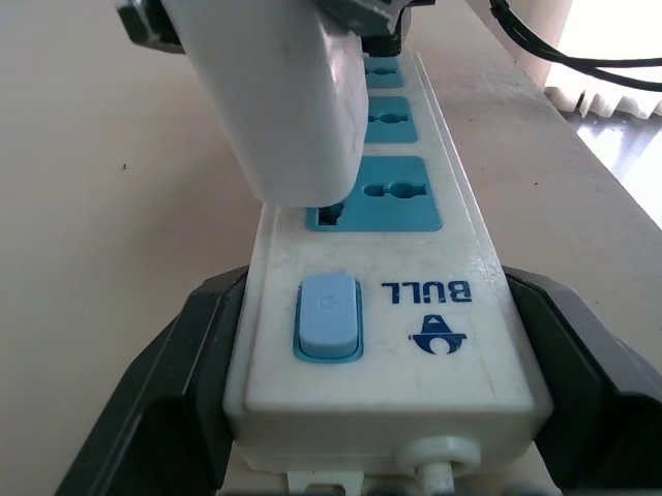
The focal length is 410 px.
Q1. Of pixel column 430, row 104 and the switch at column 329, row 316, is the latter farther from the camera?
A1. no

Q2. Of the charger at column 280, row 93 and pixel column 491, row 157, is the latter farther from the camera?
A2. yes

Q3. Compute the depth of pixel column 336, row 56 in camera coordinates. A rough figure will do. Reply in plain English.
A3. In this image, the depth of pixel column 336, row 56 is roughly 0.07 metres.

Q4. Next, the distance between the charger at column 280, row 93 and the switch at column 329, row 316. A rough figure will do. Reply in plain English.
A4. Between the charger at column 280, row 93 and the switch at column 329, row 316, the distance is 0.04 metres.

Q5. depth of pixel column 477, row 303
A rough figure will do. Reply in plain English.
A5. The distance from the camera to pixel column 477, row 303 is 0.08 metres.

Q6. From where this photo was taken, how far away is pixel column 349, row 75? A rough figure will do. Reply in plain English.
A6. Pixel column 349, row 75 has a depth from the camera of 0.08 metres.

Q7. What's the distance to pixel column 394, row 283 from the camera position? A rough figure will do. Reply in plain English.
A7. The distance from the camera to pixel column 394, row 283 is 0.09 metres.

